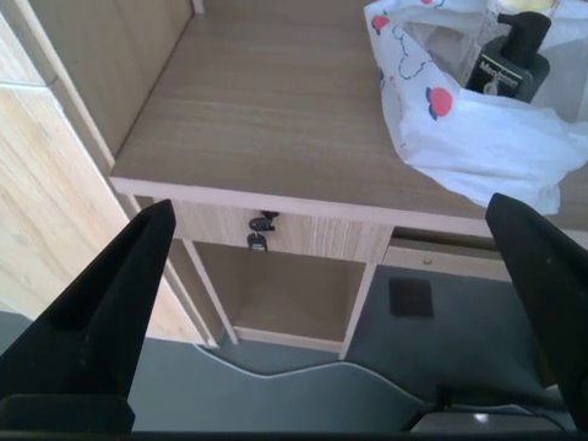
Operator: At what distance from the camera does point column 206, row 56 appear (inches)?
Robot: 22.2 inches.
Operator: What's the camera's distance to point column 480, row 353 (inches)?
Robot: 40.6 inches.
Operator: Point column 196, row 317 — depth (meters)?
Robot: 0.850 meters.
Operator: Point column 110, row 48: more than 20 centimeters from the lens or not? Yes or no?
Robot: Yes.
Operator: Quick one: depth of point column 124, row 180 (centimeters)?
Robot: 44.6 centimeters.
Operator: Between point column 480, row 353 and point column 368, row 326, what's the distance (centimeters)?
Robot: 28.9 centimeters.
